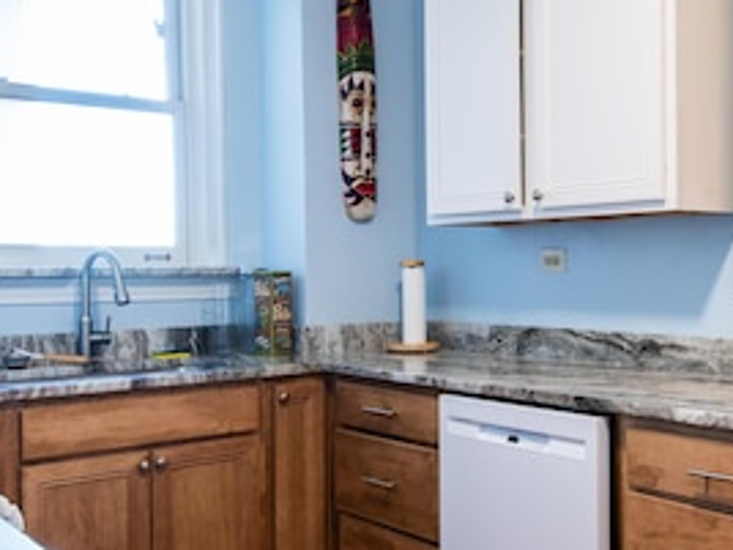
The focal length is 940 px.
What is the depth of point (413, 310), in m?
3.32
